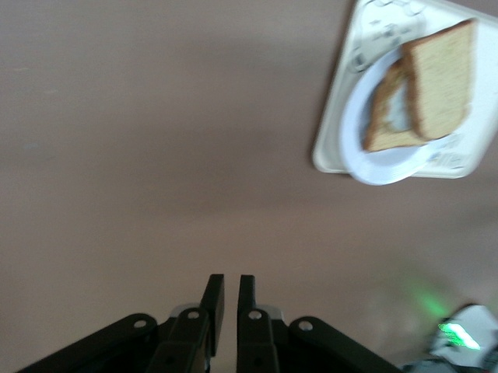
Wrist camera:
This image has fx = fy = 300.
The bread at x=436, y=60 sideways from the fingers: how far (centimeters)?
25 centimeters right.
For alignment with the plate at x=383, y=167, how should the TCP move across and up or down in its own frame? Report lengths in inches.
9 inches right and 3 inches up.
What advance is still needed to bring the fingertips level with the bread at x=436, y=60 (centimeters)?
About 25 centimeters.
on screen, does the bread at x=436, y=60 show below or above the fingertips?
Above.
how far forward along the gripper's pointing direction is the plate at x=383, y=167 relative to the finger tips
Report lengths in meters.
About 0.36 meters.
